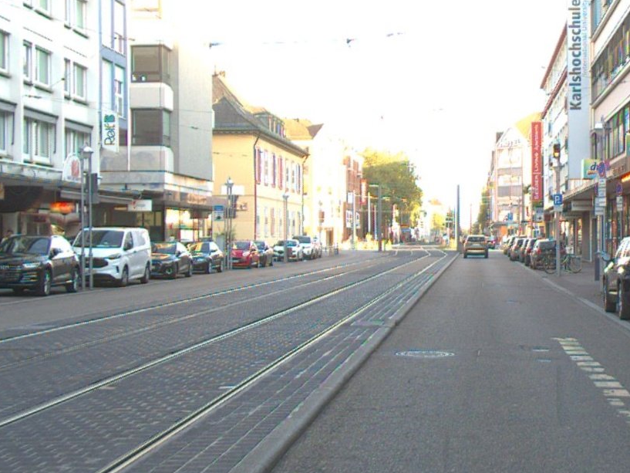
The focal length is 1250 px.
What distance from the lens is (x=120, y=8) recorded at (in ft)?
195

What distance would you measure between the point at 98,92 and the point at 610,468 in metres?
49.4

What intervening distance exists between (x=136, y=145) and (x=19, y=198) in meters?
22.8

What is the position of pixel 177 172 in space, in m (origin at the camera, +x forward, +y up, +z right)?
(69.99, 3.36, -7.39)

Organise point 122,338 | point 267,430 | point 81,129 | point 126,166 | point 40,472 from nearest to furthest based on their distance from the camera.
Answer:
point 40,472, point 267,430, point 122,338, point 81,129, point 126,166

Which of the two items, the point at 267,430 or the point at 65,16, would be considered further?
the point at 65,16

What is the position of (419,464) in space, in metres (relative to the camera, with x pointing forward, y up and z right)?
(8.39, -1.47, 0.71)

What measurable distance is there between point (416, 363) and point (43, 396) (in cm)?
489

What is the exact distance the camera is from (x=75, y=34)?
2122 inches

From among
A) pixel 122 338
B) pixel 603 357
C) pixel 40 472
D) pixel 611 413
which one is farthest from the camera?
pixel 122 338

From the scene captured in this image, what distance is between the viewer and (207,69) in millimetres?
76887

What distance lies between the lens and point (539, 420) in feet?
33.8

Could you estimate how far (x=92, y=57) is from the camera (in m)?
55.6

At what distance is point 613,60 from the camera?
58933 millimetres

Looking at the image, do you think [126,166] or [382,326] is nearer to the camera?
[382,326]

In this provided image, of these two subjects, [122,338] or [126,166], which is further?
[126,166]

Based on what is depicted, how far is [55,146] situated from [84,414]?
4167 cm

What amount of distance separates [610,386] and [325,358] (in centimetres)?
375

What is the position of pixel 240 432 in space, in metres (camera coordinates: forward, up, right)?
(9.36, -1.37, -0.54)

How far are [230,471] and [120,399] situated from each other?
3.97 m

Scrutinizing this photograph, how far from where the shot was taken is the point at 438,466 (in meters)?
8.35

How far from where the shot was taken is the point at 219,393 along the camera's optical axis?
1188cm

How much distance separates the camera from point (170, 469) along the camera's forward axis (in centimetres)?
793
